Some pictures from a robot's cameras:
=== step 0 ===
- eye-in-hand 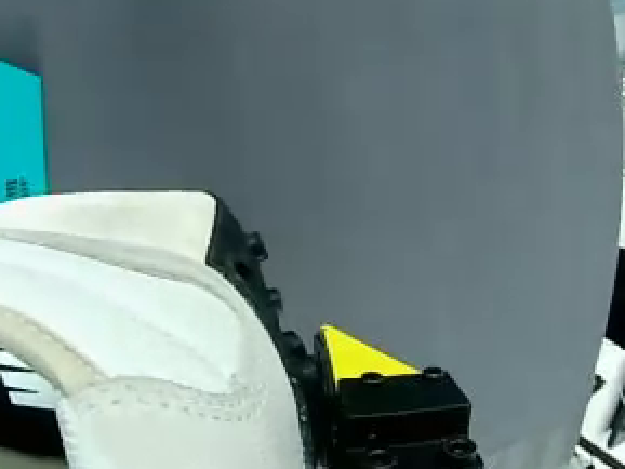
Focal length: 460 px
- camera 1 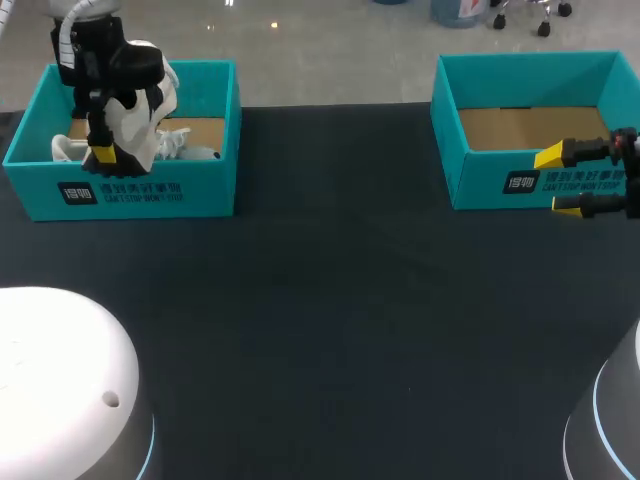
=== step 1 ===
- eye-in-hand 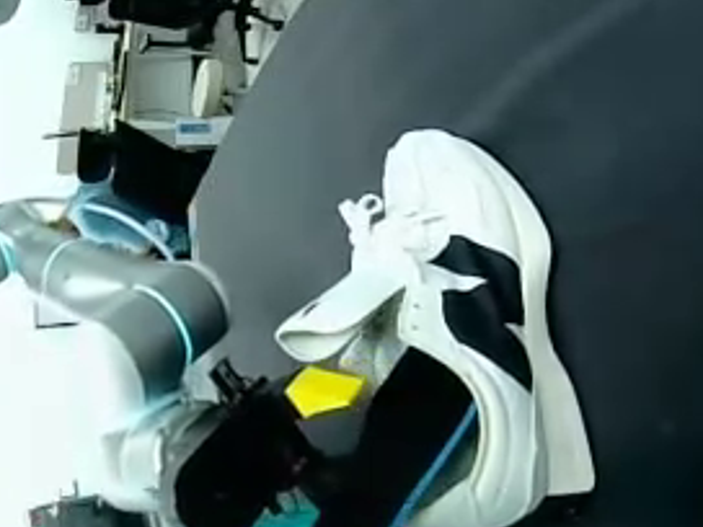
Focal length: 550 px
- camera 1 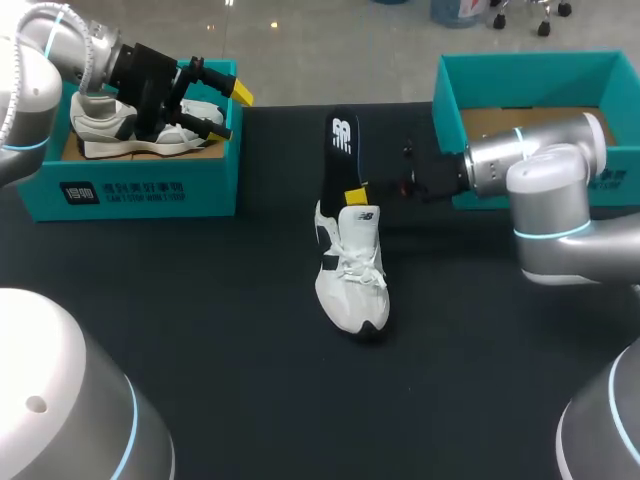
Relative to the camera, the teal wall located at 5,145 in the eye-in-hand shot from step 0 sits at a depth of 9.9 inches.
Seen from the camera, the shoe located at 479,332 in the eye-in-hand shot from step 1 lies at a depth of 12.2 inches.
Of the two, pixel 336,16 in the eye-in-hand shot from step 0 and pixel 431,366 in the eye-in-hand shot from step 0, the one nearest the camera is pixel 336,16 in the eye-in-hand shot from step 0.
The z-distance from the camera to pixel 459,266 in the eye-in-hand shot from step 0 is 17.9 inches.
